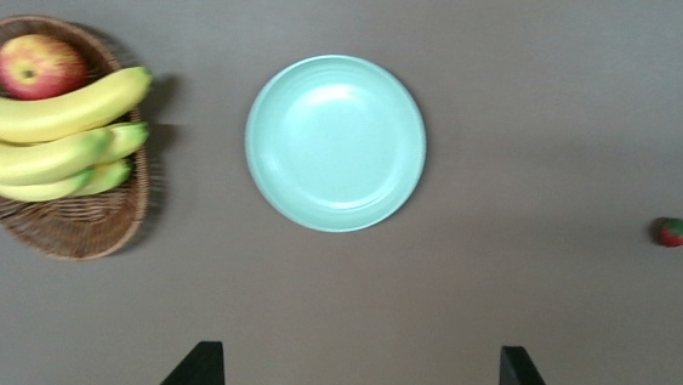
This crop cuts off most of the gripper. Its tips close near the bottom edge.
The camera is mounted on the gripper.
tool tip to the plate at (335, 134): 40.5 centimeters
